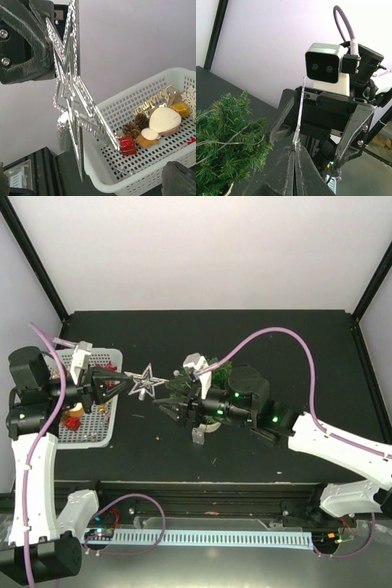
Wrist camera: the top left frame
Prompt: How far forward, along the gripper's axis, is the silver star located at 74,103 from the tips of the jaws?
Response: 1.1 centimetres

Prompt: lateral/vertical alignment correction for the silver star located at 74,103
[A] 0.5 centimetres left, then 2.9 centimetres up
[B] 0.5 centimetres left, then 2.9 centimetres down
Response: A

